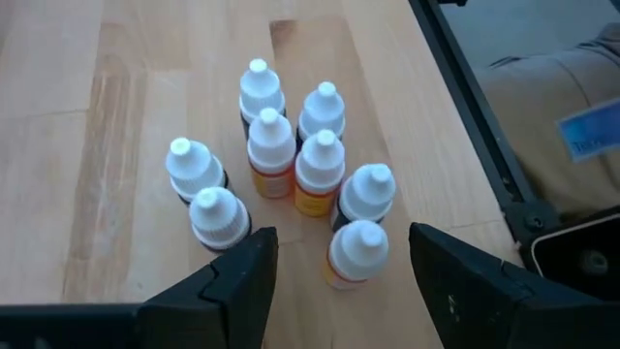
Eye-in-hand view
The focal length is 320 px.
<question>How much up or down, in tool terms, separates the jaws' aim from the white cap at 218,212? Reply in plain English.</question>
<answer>About 1.6 cm up.</answer>
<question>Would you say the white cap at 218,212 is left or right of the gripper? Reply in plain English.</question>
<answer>The white cap at 218,212? left.</answer>
